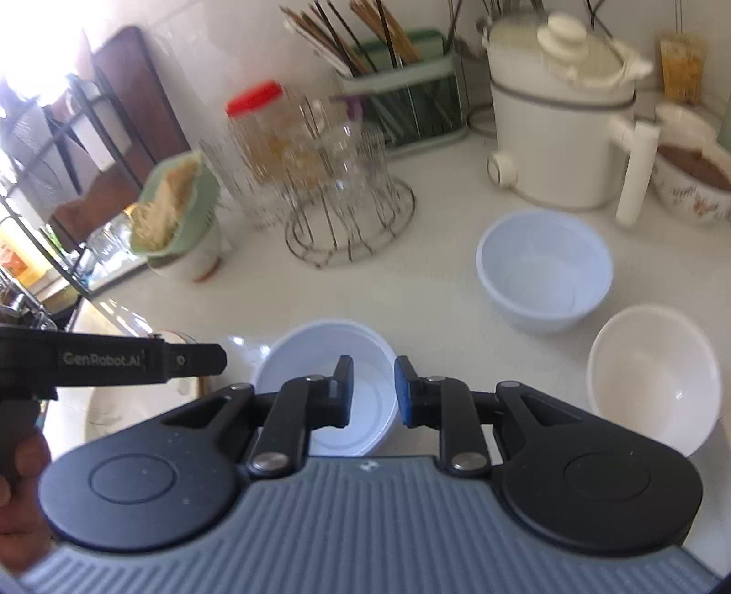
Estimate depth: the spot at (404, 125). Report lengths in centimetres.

45.3

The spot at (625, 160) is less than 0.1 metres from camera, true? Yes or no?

No.

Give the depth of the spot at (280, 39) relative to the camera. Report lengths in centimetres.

41.2

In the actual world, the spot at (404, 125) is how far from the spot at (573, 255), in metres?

0.304

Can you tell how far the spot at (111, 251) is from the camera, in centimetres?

53.2

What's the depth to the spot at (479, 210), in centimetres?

37.1

